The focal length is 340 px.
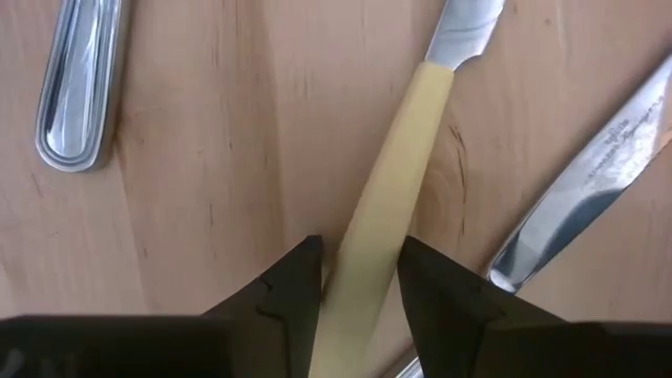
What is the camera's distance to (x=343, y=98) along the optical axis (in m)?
0.090

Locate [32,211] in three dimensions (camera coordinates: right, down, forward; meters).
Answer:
(-0.088, 0.006, 0.099)

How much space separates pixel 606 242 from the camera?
0.098m

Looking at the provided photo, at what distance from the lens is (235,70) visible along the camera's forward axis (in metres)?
0.089

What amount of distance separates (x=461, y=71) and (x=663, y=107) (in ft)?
0.182

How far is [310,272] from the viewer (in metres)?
0.078

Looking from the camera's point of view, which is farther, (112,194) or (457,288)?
(112,194)

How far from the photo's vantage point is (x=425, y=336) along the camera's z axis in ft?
0.273

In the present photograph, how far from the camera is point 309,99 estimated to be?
90 millimetres

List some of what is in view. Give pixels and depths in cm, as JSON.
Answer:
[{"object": "table among silver table knives", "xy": [77, 85], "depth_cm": 9.0}, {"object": "small yellow-handled knife", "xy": [394, 167], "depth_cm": 8.9}]

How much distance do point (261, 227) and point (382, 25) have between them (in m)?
0.063

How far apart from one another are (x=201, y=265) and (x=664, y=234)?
13.6 centimetres

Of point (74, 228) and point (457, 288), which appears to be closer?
point (457, 288)

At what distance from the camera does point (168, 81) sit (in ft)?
0.298

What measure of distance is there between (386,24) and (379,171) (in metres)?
0.037

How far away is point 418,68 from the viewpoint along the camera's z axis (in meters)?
0.088

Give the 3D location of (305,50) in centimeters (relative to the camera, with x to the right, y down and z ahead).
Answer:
(-0.7, -3.6, 8.8)
